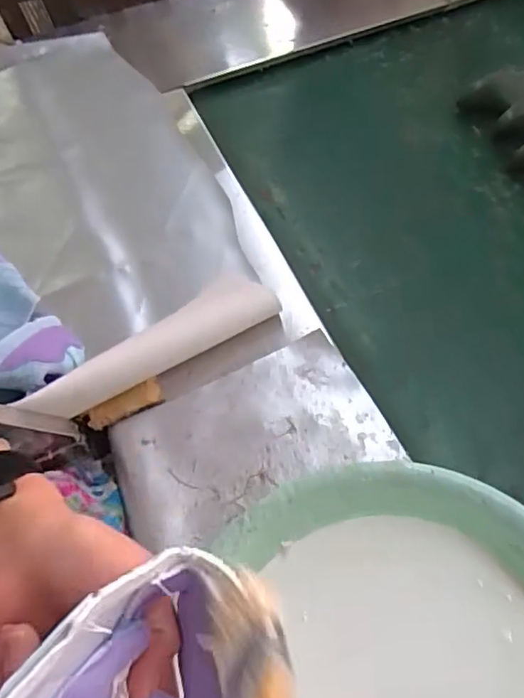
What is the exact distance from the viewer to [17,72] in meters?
0.854

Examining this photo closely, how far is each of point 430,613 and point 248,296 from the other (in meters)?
0.340

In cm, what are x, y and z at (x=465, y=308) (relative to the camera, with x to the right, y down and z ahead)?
(23.1, -4.6, 61.6)

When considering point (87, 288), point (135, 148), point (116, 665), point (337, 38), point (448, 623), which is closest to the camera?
point (116, 665)

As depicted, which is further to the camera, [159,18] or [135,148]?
[159,18]

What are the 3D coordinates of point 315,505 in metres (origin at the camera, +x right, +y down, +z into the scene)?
(0.042, 0.115, 0.434)

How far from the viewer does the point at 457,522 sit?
1.406ft

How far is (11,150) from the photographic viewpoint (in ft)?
2.572

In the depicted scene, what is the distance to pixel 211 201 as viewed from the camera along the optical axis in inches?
27.52

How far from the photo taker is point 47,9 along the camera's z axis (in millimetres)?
948

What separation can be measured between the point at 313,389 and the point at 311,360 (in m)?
0.032

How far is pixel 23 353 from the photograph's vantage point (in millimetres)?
540

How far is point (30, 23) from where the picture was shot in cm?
95.9

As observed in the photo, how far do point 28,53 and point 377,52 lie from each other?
1.761 feet

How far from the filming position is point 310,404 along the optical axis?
0.573 meters

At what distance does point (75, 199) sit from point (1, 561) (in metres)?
0.542

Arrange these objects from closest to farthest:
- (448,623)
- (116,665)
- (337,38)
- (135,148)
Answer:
1. (116,665)
2. (448,623)
3. (135,148)
4. (337,38)

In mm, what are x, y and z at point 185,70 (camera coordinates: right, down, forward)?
(-137, -514, 1027)

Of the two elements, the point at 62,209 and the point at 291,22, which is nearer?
the point at 62,209

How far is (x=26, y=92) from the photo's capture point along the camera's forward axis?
0.840 m

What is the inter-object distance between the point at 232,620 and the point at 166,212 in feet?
1.757

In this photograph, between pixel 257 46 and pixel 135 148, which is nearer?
pixel 135 148

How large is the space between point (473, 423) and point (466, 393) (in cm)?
3.4
